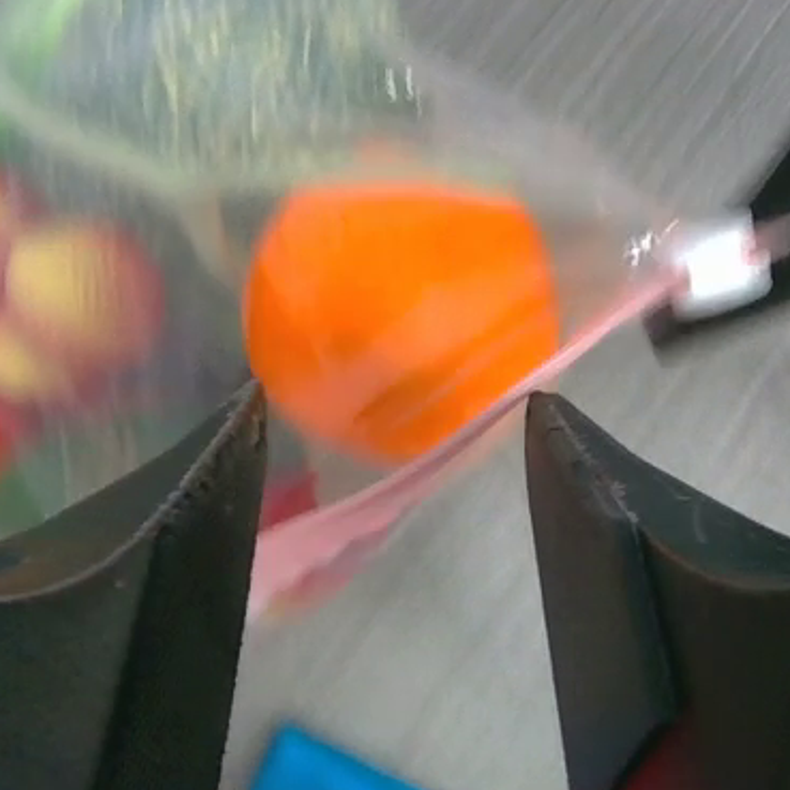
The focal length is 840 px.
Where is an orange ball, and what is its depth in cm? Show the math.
Location: (401, 305)
Edge pixels: (245, 328), (557, 318)
Span in pixels = sqrt((557 - 245)^2 + (328 - 318)^2) = 312 px
Physical span ≈ 6.8 cm
Distance from the camera = focal length * physical span / span in pixels = 840 * 6.8 / 312 = 18.3 cm
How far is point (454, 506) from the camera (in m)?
0.34
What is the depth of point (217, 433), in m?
0.12
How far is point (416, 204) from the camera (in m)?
0.18
